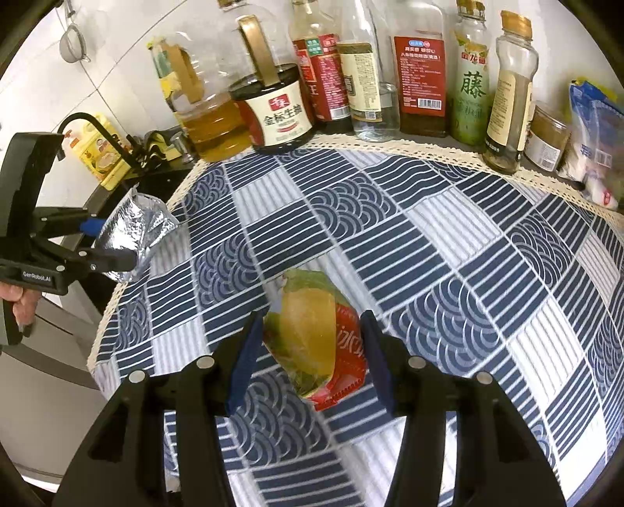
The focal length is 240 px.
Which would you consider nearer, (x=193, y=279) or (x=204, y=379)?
(x=204, y=379)

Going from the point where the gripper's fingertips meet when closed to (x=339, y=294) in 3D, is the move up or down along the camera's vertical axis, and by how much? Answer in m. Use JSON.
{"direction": "up", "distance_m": 0.019}

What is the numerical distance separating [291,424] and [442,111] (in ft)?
1.197

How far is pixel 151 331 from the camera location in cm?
21.7

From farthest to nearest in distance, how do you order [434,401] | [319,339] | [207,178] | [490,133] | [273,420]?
1. [207,178]
2. [490,133]
3. [273,420]
4. [319,339]
5. [434,401]

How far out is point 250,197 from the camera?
11.10 inches

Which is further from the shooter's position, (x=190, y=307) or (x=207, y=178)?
(x=207, y=178)

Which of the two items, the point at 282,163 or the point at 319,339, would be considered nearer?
the point at 319,339

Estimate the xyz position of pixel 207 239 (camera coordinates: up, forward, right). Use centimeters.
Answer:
(2.3, 26.4, -12.0)

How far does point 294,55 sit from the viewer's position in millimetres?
237

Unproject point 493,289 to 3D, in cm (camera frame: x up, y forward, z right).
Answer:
(-2.5, 15.2, 15.0)

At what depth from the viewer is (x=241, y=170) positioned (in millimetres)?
319

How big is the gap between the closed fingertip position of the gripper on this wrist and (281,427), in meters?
0.091

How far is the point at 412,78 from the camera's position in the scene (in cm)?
20.4

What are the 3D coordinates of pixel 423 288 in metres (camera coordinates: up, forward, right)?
(-0.023, 0.171, 0.089)

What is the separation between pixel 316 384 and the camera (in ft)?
0.324

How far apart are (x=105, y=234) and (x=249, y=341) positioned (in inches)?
6.53

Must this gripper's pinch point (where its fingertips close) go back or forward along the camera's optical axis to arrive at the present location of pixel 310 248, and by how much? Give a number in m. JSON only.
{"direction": "forward", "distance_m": 0.090}

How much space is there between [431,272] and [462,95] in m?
0.227

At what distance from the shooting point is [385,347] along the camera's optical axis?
8.7 centimetres

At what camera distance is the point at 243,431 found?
0.146m

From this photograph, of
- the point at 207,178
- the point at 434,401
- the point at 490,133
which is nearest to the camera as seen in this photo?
the point at 434,401

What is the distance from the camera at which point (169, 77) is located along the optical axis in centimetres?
27.8

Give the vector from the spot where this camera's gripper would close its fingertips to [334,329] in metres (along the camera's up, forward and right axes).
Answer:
(0.004, -0.022, 0.010)

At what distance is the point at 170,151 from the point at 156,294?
0.355 meters

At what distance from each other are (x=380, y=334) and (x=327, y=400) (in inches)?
1.65

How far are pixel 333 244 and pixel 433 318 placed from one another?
0.352 ft
